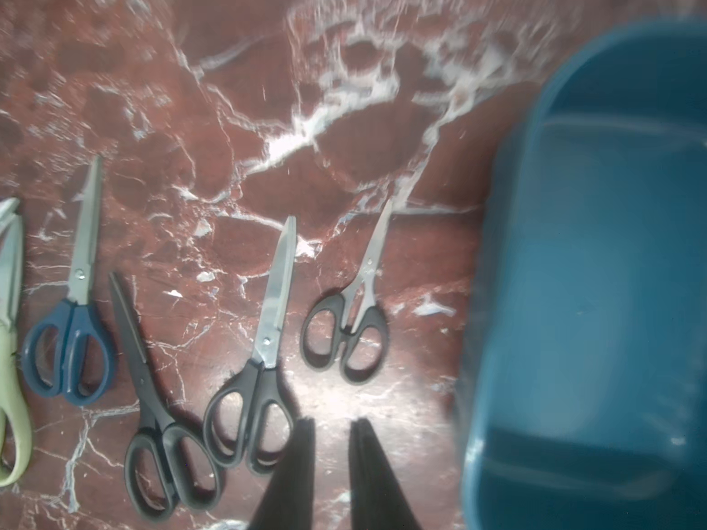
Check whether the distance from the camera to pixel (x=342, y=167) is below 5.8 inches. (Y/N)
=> N
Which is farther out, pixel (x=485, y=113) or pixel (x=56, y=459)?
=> pixel (x=56, y=459)
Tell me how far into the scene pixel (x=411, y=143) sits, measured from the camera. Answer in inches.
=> 7.8 inches
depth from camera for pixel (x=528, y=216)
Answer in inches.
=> 7.9 inches
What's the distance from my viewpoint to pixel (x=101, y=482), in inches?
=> 9.0 inches
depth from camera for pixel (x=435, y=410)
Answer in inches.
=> 8.5 inches
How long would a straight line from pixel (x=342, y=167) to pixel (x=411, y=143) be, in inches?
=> 1.8 inches
